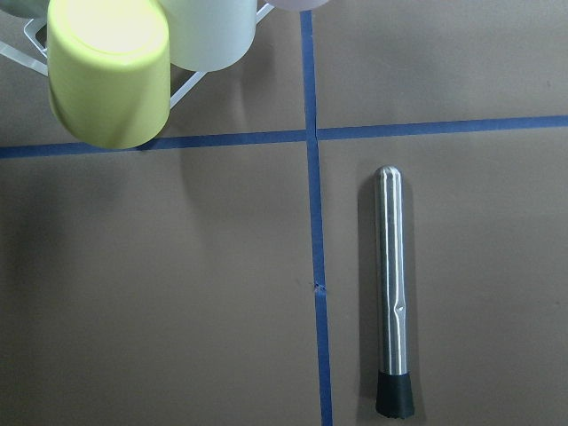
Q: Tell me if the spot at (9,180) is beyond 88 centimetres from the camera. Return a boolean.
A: False
